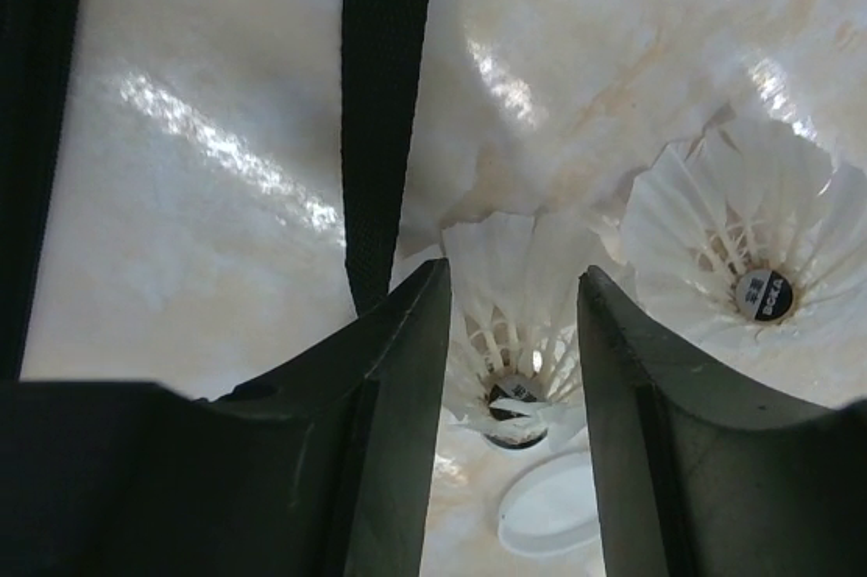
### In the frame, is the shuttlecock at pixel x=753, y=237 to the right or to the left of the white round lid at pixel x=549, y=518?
right

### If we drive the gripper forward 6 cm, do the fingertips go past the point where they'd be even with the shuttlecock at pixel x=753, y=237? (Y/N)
Y

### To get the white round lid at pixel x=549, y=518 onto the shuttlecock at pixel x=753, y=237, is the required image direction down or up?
up

